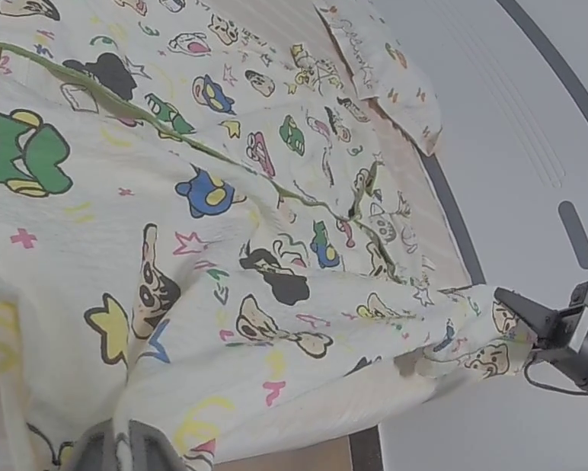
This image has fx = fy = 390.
<question>Estimate how far from the lens point <417, 137> is.
A. 66.6 inches B. 40.9 inches</question>
<answer>B</answer>
<question>In this image, is point <295, 145> over 10 inches away from the camera?
A. Yes B. No</question>
<answer>A</answer>
<question>How far apart, point to point, are point <393, 384> and point <23, 127>?
A. 8.2 inches B. 34.0 inches C. 16.7 inches</question>
<answer>C</answer>
<question>how far is point <87, 188> from point <295, 145> in real life
A. 21.8 inches B. 11.6 inches</question>
<answer>B</answer>
<question>How much distance separates the camera from point <26, 383>?
A. 3.7 inches B. 15.1 inches C. 9.5 inches D. 5.9 inches</question>
<answer>A</answer>
